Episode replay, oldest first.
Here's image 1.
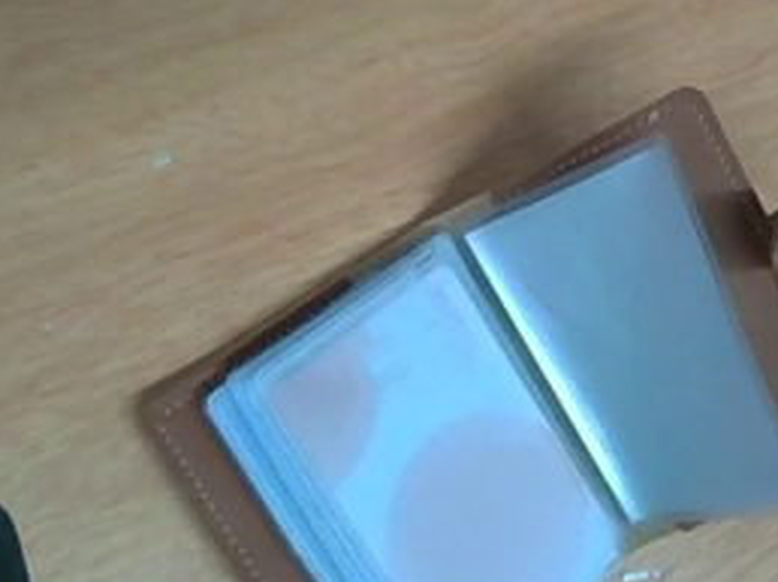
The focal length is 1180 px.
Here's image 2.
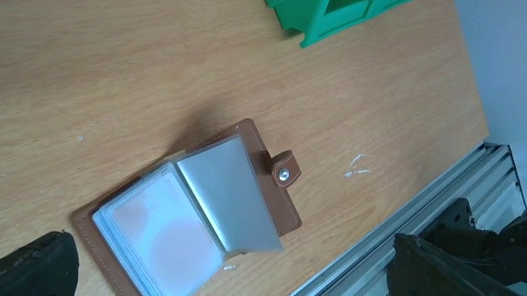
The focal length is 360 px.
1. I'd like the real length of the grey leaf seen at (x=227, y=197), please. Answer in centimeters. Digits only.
9.2
